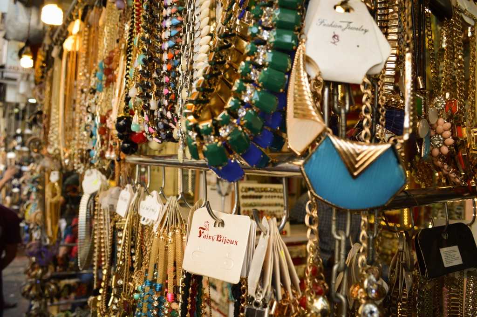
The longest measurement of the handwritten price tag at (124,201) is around 40 millimeters.
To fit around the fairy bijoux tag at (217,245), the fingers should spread 56 millimeters.
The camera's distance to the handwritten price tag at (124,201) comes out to 638 millimeters.
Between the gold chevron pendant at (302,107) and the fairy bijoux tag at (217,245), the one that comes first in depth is the gold chevron pendant.
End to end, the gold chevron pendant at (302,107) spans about 74 millimeters.
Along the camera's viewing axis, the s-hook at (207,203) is 455 millimeters out.
